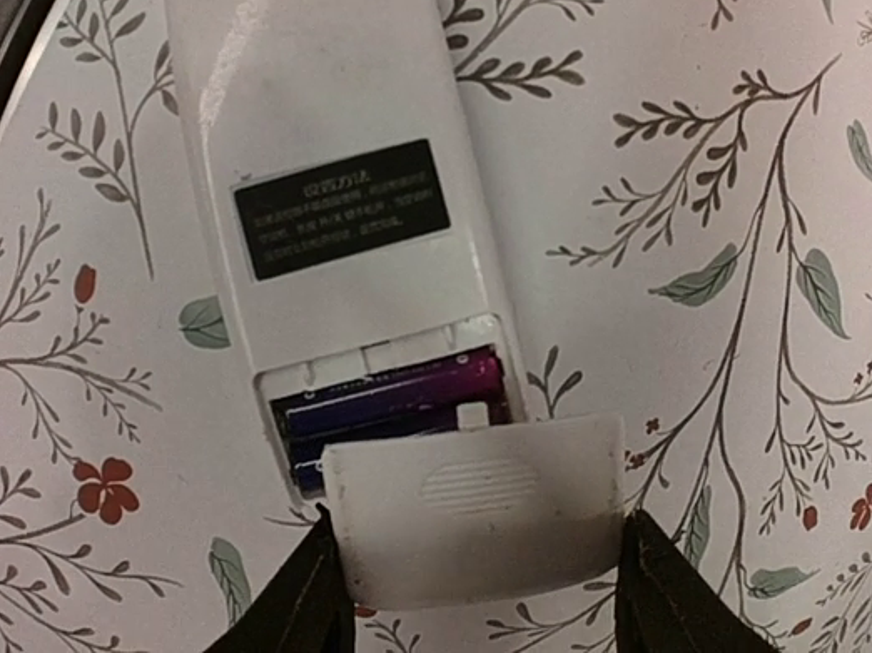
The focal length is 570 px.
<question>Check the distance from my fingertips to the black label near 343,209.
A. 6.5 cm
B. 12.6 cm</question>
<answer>A</answer>
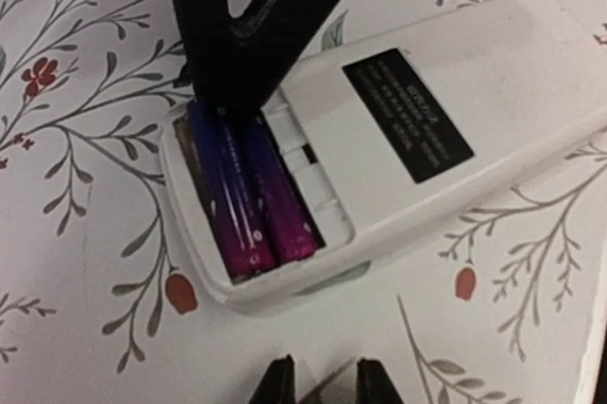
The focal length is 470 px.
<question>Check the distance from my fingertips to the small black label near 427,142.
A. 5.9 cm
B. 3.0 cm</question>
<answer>A</answer>
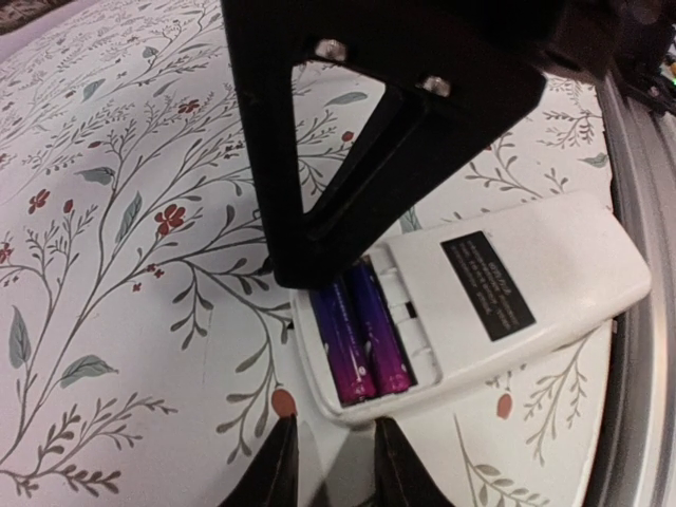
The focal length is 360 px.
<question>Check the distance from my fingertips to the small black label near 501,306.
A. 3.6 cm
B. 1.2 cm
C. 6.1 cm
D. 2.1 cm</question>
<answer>C</answer>
